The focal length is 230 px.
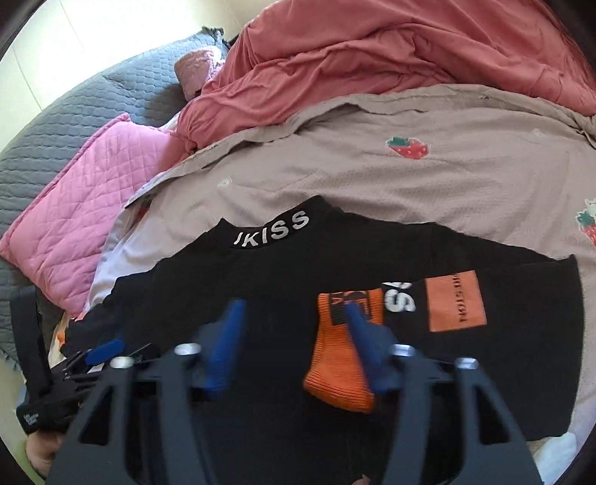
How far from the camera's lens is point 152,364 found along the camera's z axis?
0.065 m

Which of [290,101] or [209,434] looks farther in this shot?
[290,101]

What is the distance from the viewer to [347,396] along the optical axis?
11.6 centimetres

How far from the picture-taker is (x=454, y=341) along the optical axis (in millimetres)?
120

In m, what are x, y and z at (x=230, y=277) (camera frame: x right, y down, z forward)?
(-0.072, 0.037, 0.239)

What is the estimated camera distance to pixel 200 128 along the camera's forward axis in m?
0.533

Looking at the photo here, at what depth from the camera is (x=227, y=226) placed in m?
0.292

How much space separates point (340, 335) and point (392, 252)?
8.3cm

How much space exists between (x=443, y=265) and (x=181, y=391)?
188mm

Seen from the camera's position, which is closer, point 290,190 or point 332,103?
point 290,190

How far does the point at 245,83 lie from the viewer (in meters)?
0.439

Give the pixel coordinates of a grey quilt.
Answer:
(68,110)

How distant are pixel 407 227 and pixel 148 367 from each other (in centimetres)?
21.8

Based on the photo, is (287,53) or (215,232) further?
(287,53)

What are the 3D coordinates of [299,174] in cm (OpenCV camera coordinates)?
(0.3, -9.7, 32.2)

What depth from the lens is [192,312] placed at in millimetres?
227

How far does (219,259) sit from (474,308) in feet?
0.851

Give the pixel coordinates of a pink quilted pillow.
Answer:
[79,209]

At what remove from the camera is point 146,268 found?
34.3 centimetres

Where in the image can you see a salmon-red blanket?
(391, 49)
